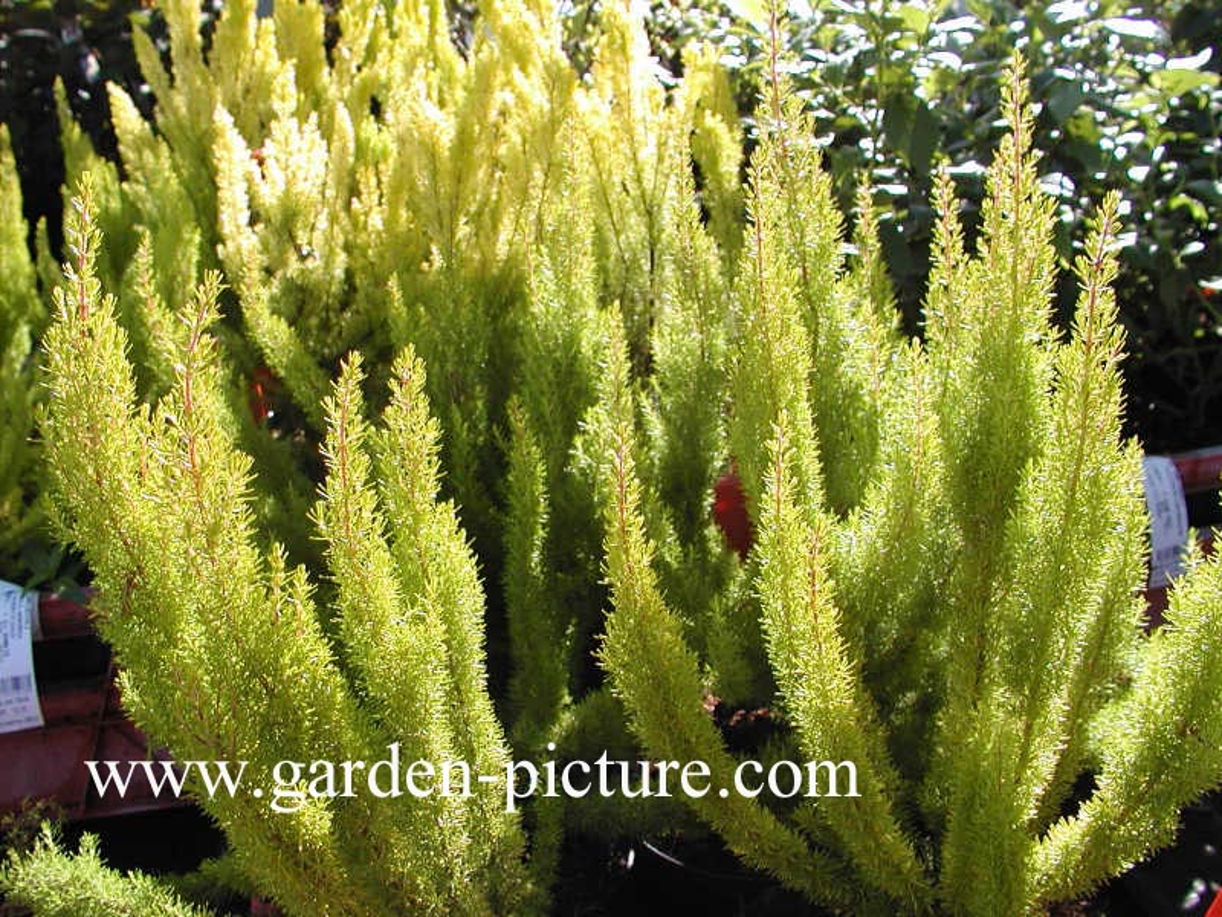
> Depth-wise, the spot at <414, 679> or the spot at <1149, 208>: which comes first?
The spot at <414, 679> is closest.
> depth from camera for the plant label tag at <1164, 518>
That's 1065 mm.
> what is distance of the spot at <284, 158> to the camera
Maybe 1081 mm.
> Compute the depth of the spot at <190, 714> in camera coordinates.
732 mm, roughly.
